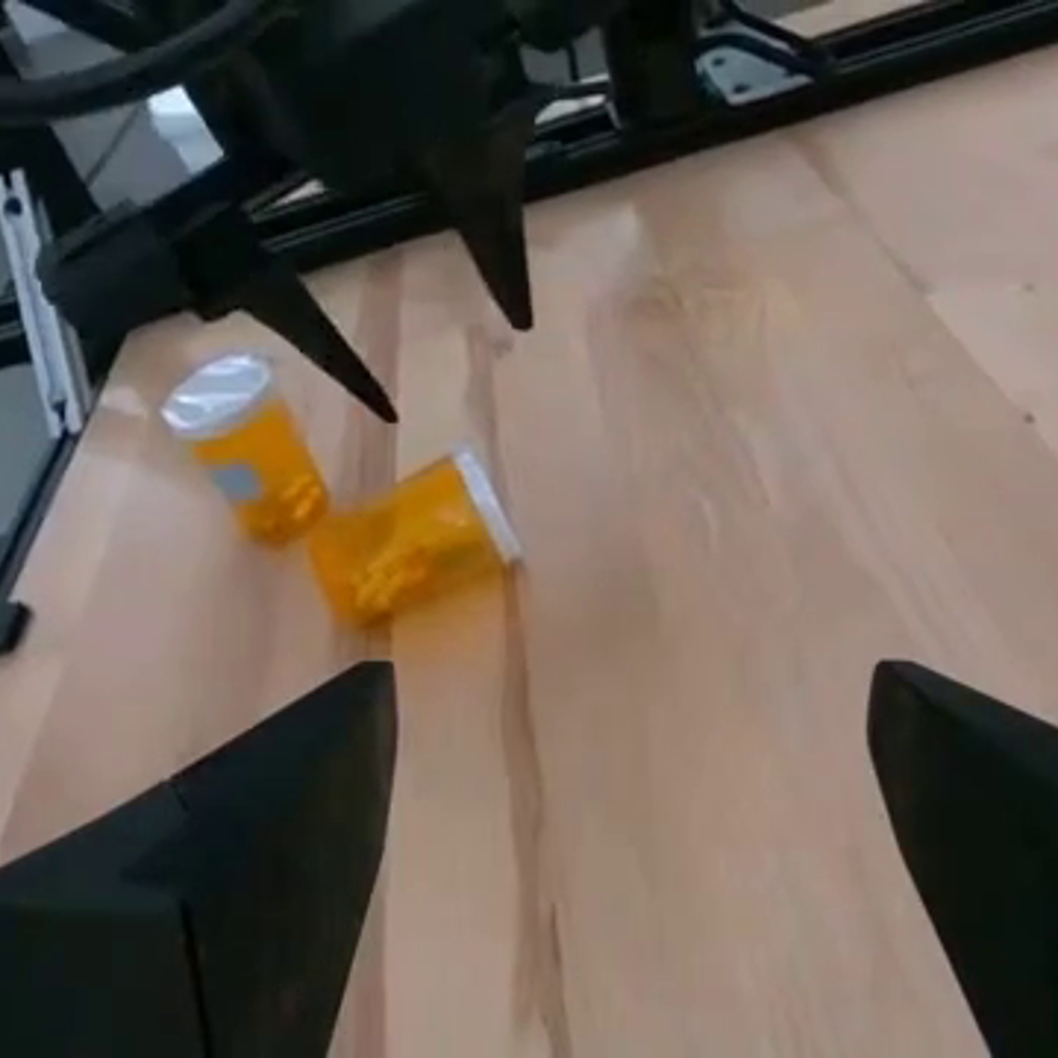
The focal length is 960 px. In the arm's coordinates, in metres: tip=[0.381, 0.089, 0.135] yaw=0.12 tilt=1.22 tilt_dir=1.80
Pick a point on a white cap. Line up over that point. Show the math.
White cap: pixel (224, 392)
Spot straight below the gripper: below the image
Error right in the image ≈ -0.160 m
Error up in the image ≈ 0.241 m
Image right, in the arm's axes = (cos(yaw), sin(yaw)) = (cos(0.12), sin(0.12)) = (0.993, 0.120)
Image up, in the arm's axes = (-sin(yaw), cos(yaw)) = (-0.120, 0.993)
Move = error right × image right + error up × image up = -0.160 × (0.993, 0.120) + 0.241 × (-0.120, 0.993) = (-0.188, 0.220) m
Goal = tip + move = (0.381, 0.089) + (-0.188, 0.220) = (0.193, 0.309) m
Length of the move = √((-0.188)² + 0.220²) = 0.289 m
Already lined up (within 0.02 m)? 0.289 ≥ 0.02, so no
